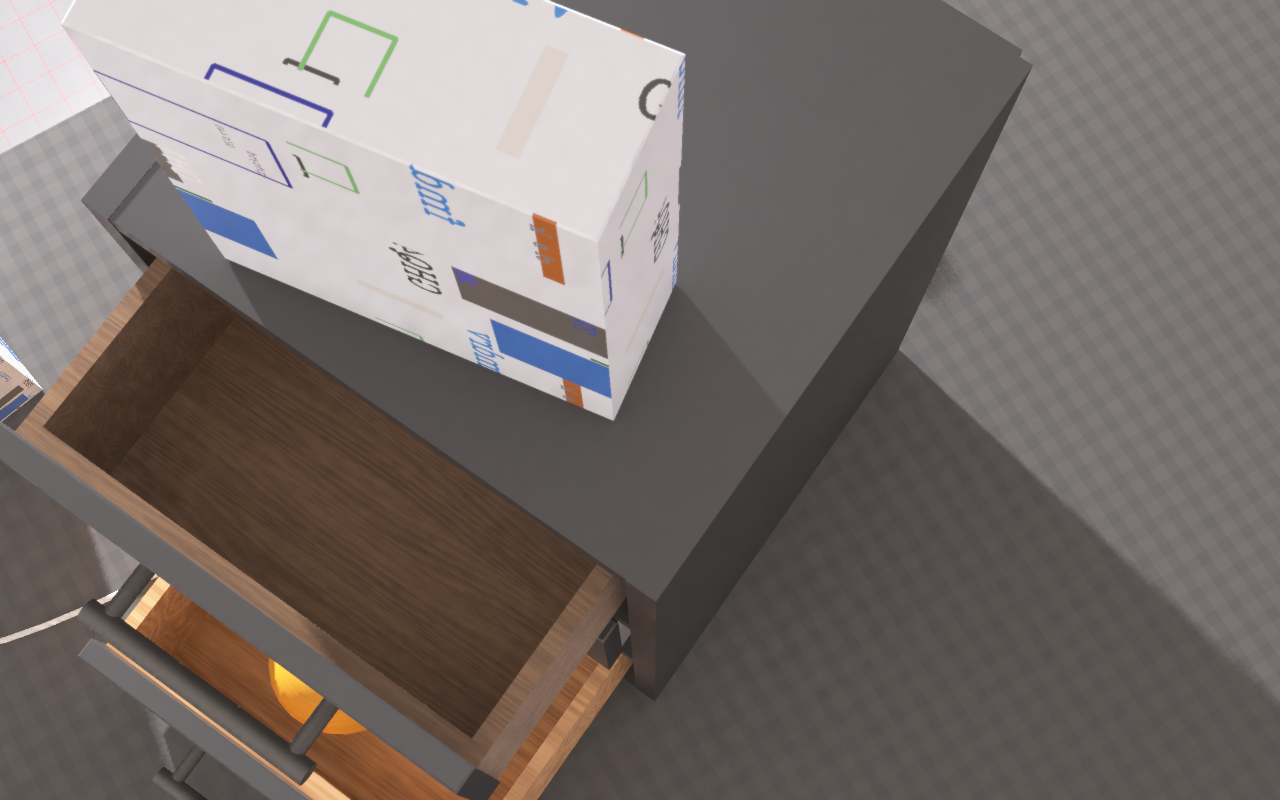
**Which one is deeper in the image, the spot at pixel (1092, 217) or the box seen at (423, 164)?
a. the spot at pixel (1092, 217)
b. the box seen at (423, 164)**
a.

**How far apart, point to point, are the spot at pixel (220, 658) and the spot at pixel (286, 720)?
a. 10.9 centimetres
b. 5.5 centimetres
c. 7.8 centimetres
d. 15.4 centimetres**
b.

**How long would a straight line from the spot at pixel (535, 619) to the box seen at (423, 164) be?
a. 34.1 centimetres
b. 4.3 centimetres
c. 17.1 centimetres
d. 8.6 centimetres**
a.

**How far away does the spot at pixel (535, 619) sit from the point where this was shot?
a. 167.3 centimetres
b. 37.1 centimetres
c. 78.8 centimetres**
c.

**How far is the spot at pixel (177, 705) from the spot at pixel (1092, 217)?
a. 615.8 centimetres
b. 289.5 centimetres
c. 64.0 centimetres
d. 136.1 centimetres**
c.

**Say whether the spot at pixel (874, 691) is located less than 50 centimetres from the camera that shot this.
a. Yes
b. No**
b.

